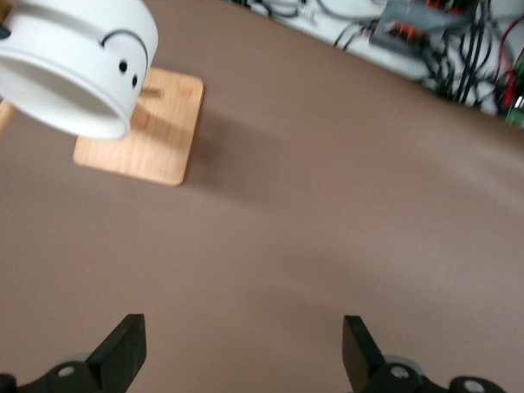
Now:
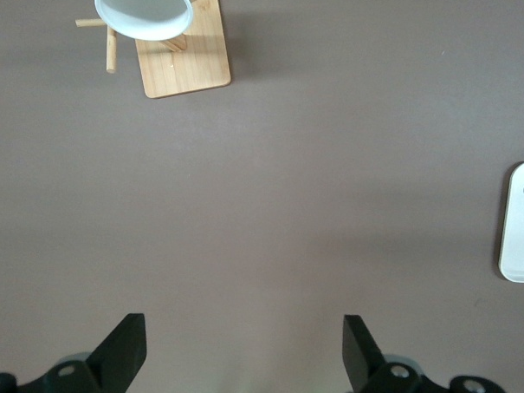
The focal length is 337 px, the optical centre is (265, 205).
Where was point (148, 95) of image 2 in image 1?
[76, 159]
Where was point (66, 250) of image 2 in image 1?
out of view
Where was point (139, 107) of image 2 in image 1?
[59, 167]
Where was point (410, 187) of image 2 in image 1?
[341, 379]
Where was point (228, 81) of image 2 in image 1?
[178, 181]
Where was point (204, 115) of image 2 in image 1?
[135, 208]
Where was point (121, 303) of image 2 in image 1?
out of view
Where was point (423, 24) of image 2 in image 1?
[406, 208]
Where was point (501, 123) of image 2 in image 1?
[454, 340]
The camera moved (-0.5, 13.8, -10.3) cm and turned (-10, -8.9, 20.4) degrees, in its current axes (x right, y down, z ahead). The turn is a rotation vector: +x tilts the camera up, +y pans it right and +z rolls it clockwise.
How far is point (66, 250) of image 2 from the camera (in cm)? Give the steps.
Same point in image 1: out of view, so can't triangulate
Estimated depth ≈ 69.4 cm
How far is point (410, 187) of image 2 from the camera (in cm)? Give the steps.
Same point in image 1: (341, 379)
Lens distortion: small
Without the rotation = (341, 379) rotated by (10, 8.9, -20.4) degrees = (437, 274)
Parallax in y = 274 - 187 = 87 px
Pixels from centre = 274 - 205 = 69 px
Depth = (focal length * move down - pixels from centre * move ahead) / parallax = (337 * 13.8 - 69 * (-10.3)) / 87 = (4650.6 - (-710.7)) / 87 = 5361.3 / 87 = 61.6 cm
